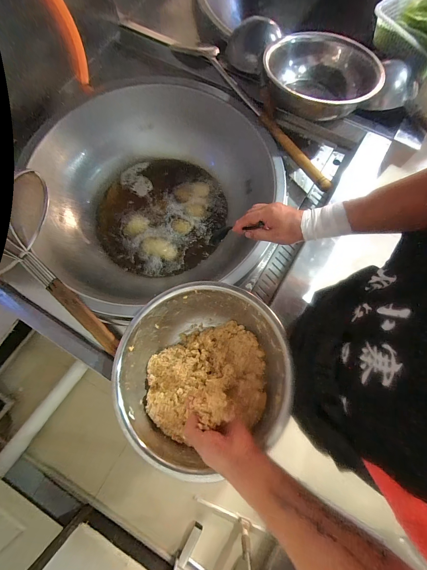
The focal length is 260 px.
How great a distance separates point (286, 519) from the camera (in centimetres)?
32.6

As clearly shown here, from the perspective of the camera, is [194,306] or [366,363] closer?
[366,363]

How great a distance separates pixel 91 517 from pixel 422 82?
1965mm

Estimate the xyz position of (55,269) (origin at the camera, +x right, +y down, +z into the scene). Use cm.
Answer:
(-42.4, -4.2, 69.1)

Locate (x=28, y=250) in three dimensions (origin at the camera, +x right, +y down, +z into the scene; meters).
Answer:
(-0.462, -0.085, 0.646)

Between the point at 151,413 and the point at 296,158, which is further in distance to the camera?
the point at 296,158

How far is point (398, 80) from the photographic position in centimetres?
77.8

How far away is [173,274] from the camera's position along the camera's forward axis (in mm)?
855

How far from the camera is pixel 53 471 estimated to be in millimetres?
1214

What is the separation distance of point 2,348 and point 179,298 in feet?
4.24

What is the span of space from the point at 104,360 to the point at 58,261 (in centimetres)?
31.5

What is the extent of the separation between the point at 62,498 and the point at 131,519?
1.060 ft

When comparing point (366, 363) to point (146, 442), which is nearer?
point (366, 363)

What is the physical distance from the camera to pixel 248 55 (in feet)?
2.62

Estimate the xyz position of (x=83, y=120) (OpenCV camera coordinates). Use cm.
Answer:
(-43.2, -54.5, 85.5)

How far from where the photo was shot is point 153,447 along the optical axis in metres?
0.49

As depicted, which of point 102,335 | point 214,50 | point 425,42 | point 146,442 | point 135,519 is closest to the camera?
point 146,442

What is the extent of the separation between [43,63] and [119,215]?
578mm

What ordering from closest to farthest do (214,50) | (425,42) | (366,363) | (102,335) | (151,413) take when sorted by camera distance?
(366,363) < (151,413) < (102,335) < (425,42) < (214,50)

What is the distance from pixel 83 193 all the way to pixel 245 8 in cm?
130.2

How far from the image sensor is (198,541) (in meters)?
1.18

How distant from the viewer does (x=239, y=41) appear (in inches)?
33.23

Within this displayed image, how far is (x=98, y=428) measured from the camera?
1411 mm
